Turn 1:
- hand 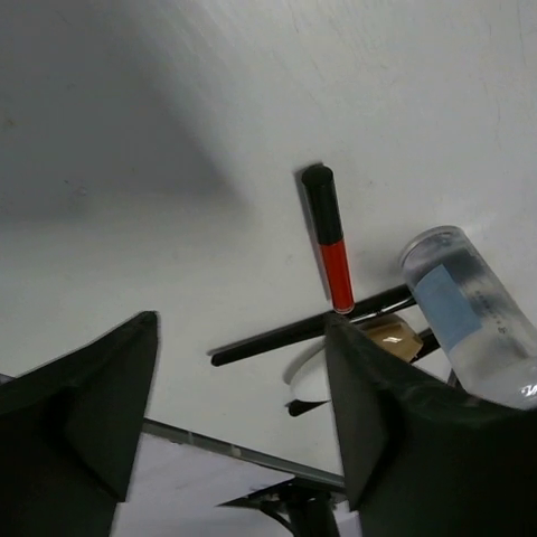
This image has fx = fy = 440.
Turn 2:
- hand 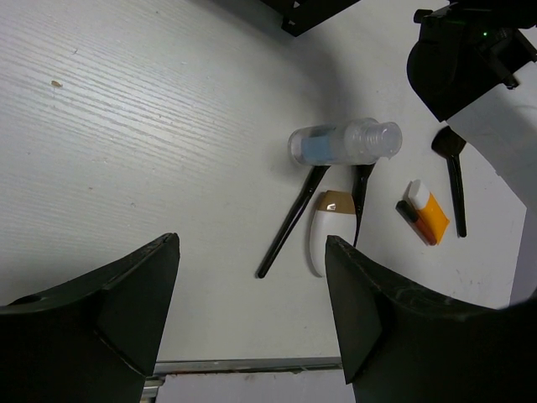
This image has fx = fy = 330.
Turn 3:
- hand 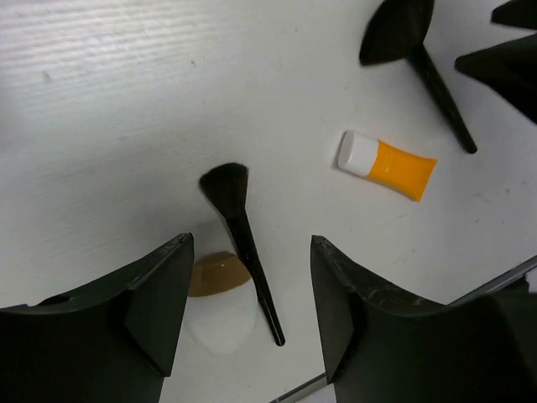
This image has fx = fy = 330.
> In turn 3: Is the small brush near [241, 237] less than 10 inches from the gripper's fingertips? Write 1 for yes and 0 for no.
1
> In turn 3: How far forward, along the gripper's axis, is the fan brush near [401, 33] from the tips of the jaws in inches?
7.7 inches
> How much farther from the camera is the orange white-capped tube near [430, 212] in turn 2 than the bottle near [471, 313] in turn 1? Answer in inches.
10.6 inches
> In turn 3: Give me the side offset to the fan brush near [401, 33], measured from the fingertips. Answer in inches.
right: 4.6 inches
